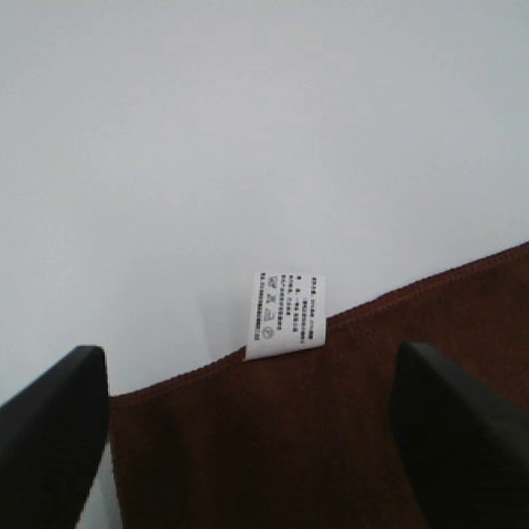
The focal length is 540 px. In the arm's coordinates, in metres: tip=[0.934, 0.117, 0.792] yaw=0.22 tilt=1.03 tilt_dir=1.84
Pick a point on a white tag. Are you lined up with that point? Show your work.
White tag: at (283, 315)
Where the gripper would land, going straight down: (262, 476)
Offset right in the picture ~ 0.010 m
Offset up in the picture ~ 0.057 m
Picture right, in the arm's axes = (cos(yaw), sin(yaw)) = (cos(0.22), sin(0.22)) = (0.976, 0.218)
Picture up, in the arm's axes = (-sin(yaw), cos(yaw)) = (-0.218, 0.976)
Move = offset right * picture right + offset up * picture up = 0.010 * (0.976, 0.218) + 0.057 * (-0.218, 0.976) = (-0.003, 0.058) m
Goal = tip + move = (0.934, 0.117) + (-0.003, 0.058) = (0.931, 0.175) m
Length of the move = sqrt((-0.003)**2 + 0.058**2) = 0.058 m
Lined up (within 0.02 m)? 0.058 >= 0.02, so no
